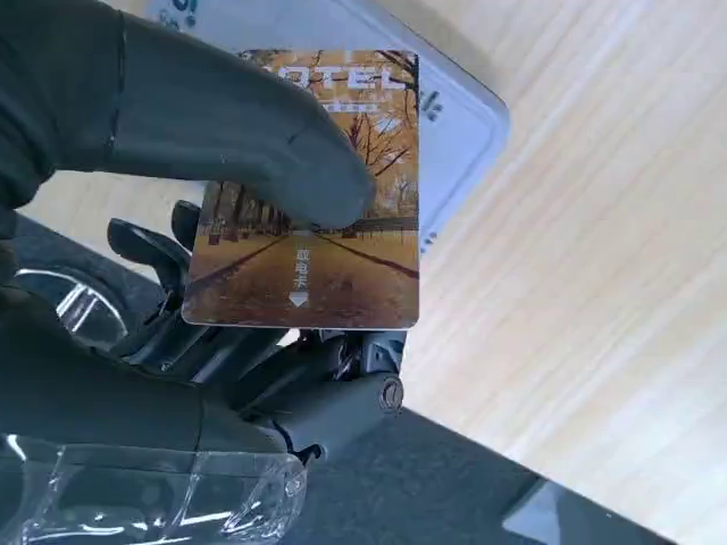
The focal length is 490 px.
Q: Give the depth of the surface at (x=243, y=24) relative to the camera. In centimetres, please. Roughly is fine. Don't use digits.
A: Sixteen centimetres
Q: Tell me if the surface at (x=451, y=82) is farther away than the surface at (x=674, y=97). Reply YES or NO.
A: NO
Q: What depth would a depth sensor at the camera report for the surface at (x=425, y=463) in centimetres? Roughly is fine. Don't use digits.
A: One hundred thirty-three centimetres
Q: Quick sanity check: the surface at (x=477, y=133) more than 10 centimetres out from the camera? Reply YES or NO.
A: YES
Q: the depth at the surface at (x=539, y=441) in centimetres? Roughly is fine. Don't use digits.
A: Twenty-eight centimetres
